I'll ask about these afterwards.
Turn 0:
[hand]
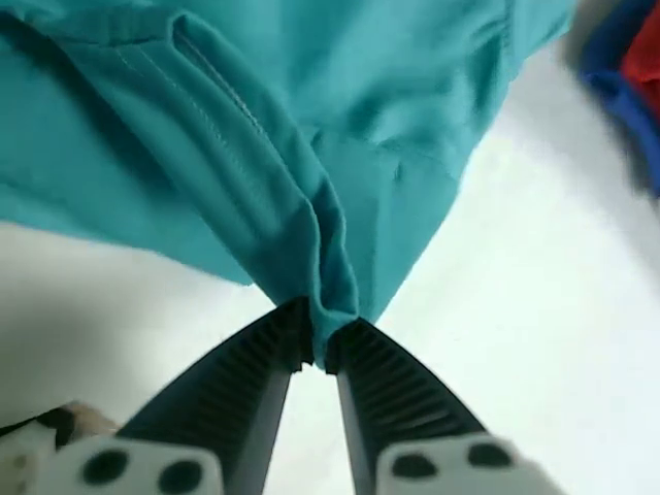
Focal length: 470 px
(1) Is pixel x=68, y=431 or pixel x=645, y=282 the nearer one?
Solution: Pixel x=68, y=431.
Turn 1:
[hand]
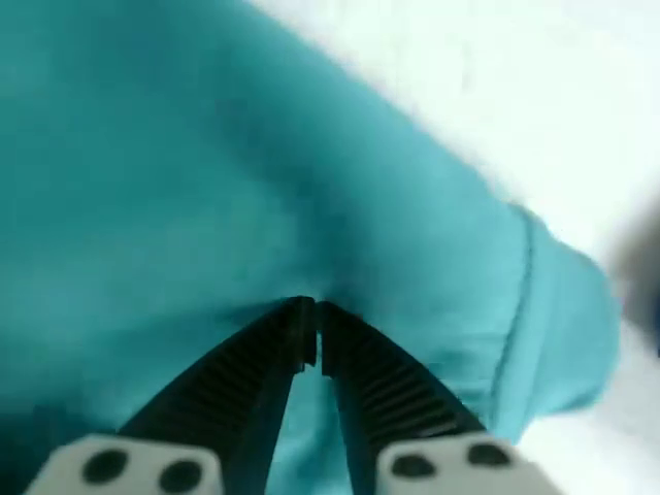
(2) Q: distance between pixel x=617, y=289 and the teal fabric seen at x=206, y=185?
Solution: 125 mm.
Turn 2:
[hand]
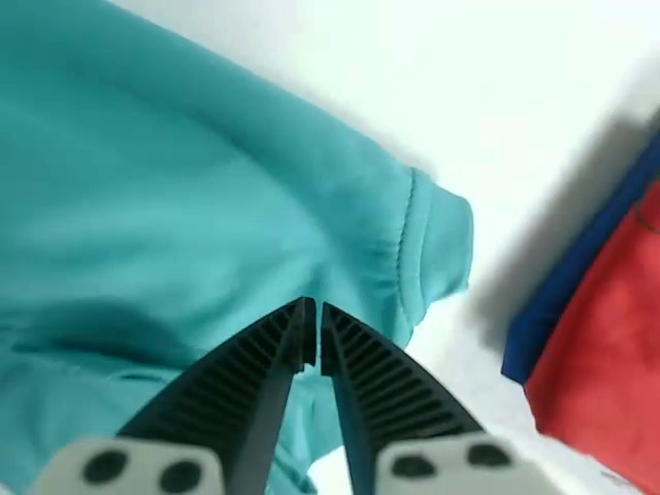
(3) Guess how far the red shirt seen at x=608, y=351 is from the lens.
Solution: 162 mm.
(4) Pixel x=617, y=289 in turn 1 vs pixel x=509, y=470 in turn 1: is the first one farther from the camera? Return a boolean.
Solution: True
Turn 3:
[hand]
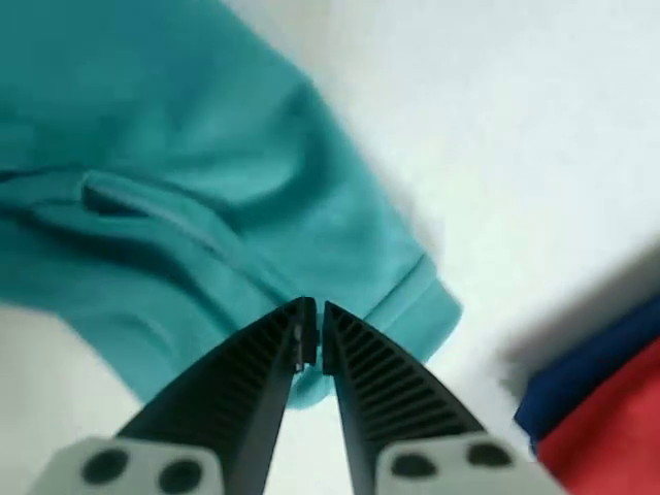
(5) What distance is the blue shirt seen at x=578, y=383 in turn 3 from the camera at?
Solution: 190 mm.
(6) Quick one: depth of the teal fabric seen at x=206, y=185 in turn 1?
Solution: 124 mm.
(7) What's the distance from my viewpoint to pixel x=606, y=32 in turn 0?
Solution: 190 mm.
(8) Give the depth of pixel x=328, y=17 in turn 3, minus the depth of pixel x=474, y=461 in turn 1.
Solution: 83 mm.
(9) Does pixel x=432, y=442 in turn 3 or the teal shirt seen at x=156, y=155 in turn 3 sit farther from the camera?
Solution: The teal shirt seen at x=156, y=155 in turn 3.
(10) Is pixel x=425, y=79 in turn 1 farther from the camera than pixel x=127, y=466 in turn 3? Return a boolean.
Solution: True
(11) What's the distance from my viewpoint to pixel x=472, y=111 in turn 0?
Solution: 184 mm.
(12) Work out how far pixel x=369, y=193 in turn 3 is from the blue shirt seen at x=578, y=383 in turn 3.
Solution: 115 mm.
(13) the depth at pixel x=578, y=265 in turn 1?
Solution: 139 mm.
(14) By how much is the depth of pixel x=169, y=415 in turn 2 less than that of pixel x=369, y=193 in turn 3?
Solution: 89 mm.
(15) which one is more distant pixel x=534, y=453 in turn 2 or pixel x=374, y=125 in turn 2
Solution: Pixel x=534, y=453 in turn 2.
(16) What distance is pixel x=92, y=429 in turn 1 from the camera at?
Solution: 128 mm.
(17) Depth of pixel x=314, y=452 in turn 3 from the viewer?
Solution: 222 mm.
